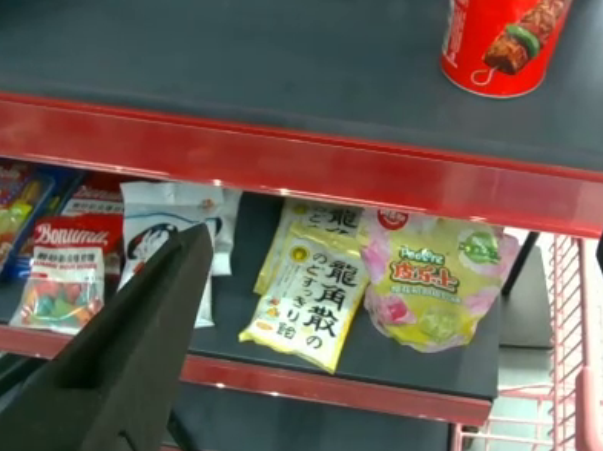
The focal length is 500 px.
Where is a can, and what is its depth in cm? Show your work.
Location: (507, 16)
Edges: (448, 26), (556, 44)
Apparent size = √((556 − 448)² + (44 − 26)²) = 109 px
Actual size ≈ 6.0 cm
Distance = focal length × actual size / apparent size = 500 × 6.0 / 109 = 27.5 cm
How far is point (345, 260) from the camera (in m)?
0.694
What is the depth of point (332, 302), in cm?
66.1
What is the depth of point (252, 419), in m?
0.999
